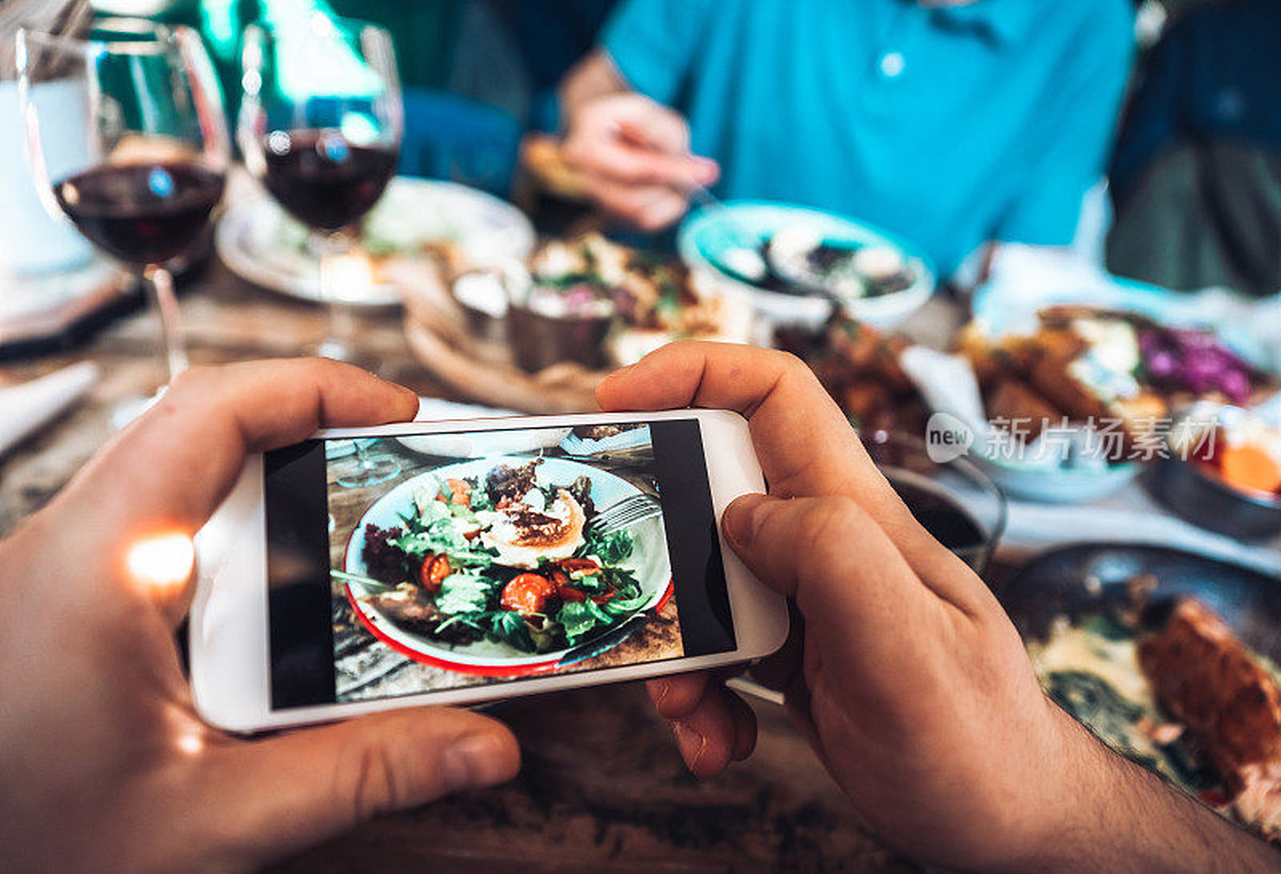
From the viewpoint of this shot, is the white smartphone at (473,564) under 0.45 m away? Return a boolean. True
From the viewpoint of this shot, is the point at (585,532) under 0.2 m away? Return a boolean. False
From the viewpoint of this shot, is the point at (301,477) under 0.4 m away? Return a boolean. True
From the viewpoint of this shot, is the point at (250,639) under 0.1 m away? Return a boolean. False
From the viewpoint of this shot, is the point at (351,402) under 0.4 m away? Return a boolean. True
